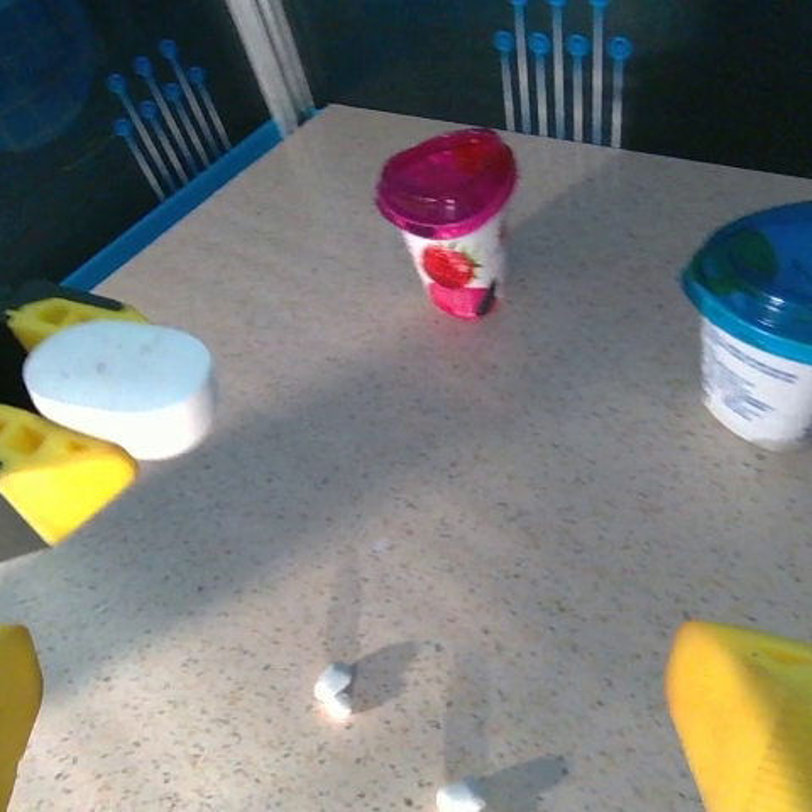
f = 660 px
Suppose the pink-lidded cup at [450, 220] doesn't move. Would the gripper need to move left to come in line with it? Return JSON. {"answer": false}
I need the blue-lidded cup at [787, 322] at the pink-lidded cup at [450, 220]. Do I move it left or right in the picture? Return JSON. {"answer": "left"}
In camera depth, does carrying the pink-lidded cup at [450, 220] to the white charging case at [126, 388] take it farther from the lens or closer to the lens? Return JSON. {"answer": "closer"}
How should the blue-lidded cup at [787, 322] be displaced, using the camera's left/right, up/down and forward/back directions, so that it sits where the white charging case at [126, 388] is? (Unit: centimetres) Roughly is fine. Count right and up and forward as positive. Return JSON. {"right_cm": -27, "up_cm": -3, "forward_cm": -10}
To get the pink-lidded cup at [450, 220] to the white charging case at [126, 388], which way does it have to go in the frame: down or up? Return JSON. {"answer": "down"}
